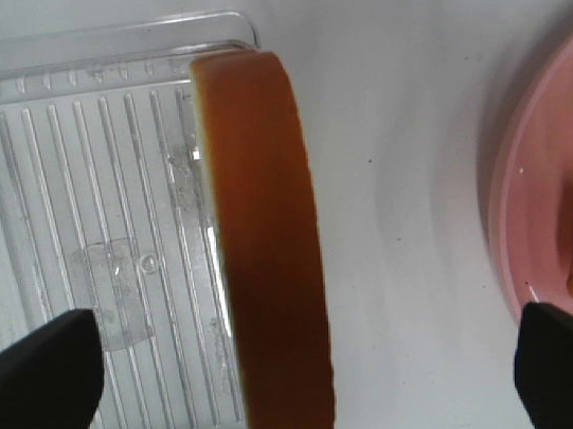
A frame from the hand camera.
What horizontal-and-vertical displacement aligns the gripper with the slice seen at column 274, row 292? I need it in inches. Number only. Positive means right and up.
[-0.3, 0.7]
